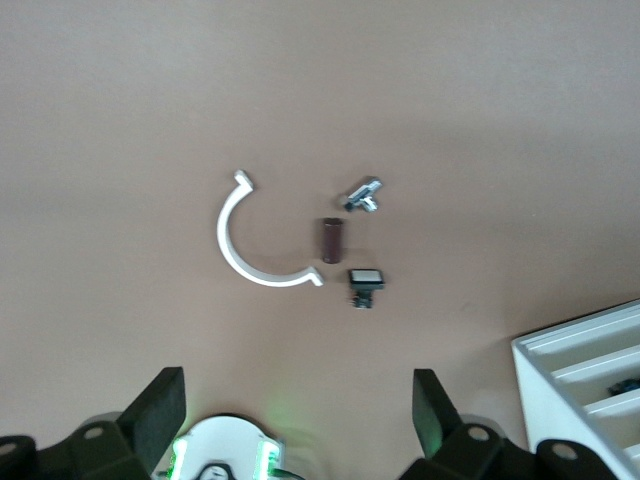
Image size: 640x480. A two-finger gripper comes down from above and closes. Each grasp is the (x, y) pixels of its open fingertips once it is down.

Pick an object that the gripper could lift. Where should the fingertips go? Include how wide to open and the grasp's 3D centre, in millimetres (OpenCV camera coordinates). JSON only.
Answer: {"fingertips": [[351, 182], [376, 213]], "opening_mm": 59, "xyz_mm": [58, -64, 544]}

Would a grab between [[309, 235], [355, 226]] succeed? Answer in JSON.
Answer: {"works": true}

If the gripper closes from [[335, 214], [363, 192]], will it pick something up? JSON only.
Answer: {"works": false, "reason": "finger_hits_object"}

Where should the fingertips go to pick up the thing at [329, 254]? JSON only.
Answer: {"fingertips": [[316, 239], [347, 239]]}

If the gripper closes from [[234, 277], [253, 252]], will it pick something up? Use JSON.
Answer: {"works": true}

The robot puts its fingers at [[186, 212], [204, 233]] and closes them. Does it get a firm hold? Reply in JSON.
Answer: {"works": false, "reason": "misses"}

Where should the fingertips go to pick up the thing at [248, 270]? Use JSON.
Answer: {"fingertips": [[227, 264], [245, 252]]}

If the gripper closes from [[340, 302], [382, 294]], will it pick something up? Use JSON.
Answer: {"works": true}

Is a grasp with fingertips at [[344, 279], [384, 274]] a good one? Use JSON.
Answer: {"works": true}

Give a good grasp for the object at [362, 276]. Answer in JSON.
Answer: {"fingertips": [[346, 289], [386, 284]]}

